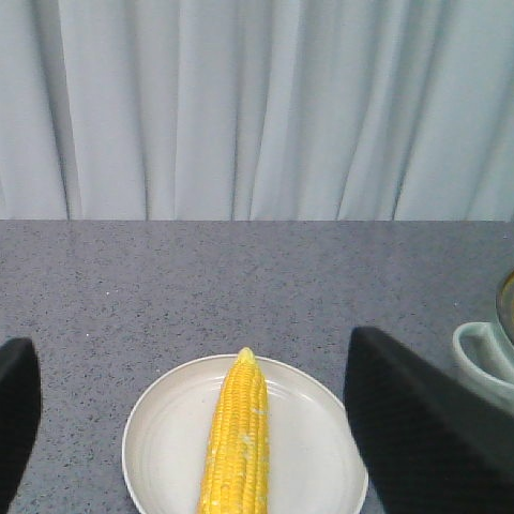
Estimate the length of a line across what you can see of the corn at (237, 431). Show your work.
Actual size ≈ 4.3 cm
Endpoints: (211, 430), (267, 433)
Size in pixels = √((267 - 211)² + (433 - 430)²) = 56 px
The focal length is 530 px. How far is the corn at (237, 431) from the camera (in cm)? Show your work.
Depth = focal length · actual size / size in pixels = 530 · 4.3 / 56 = 40.7 cm
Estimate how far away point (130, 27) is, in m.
0.667
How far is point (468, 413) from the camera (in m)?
0.082
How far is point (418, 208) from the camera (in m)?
0.789
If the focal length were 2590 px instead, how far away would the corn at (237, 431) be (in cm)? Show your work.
Depth = focal length · actual size / size in pixels = 2590 · 4.3 / 56 = 198.9 cm
